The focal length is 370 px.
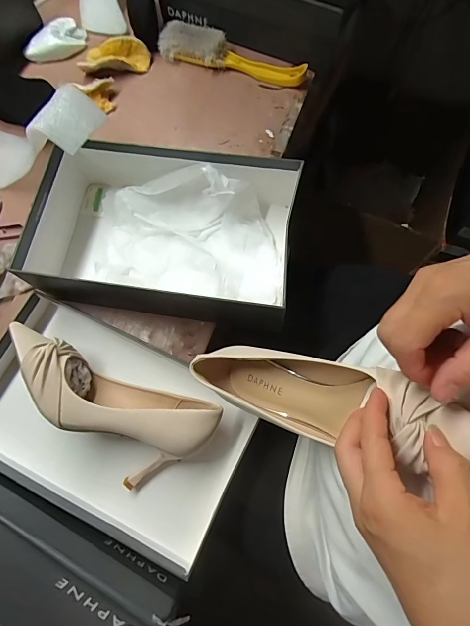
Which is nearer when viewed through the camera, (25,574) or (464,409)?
(464,409)

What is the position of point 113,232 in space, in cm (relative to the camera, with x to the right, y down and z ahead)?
(-16.1, -10.6, 49.2)

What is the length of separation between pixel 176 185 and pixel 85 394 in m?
0.27

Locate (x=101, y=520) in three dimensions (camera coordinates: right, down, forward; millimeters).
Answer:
(-137, 214, 383)

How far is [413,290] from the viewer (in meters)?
0.24

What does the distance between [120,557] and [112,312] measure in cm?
26.6

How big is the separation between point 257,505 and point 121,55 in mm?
675

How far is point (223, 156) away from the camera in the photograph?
42.6cm

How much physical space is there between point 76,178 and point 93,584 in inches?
17.60

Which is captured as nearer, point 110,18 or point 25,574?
point 25,574

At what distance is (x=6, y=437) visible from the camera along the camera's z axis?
449 mm

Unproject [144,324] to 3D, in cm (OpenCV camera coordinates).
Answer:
(-11.3, 1.4, 46.7)

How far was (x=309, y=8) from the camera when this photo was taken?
483mm

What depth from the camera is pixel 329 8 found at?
476 mm

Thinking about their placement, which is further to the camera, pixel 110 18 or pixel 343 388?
pixel 110 18

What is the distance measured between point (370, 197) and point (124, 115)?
0.83m

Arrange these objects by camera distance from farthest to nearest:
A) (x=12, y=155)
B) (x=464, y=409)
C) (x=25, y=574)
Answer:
1. (x=12, y=155)
2. (x=25, y=574)
3. (x=464, y=409)

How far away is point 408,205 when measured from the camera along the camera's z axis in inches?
45.39

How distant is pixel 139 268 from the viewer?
1.543 feet

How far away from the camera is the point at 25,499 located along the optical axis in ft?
1.20

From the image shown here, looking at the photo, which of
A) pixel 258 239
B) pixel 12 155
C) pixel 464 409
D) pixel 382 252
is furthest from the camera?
pixel 382 252

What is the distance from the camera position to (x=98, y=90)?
54.8 cm

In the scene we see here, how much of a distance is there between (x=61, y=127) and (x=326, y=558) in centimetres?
51.5
